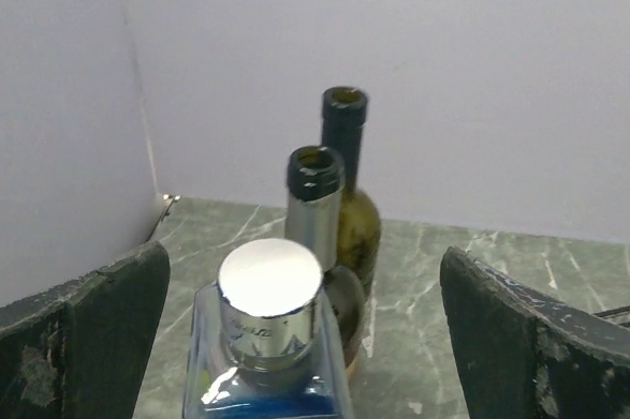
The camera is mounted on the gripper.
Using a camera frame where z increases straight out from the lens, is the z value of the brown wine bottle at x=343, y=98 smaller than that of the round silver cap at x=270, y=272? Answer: No
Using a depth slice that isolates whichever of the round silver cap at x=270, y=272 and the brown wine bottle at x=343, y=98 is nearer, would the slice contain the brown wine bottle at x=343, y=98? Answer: No
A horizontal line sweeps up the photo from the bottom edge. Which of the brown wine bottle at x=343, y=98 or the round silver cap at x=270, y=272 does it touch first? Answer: The round silver cap
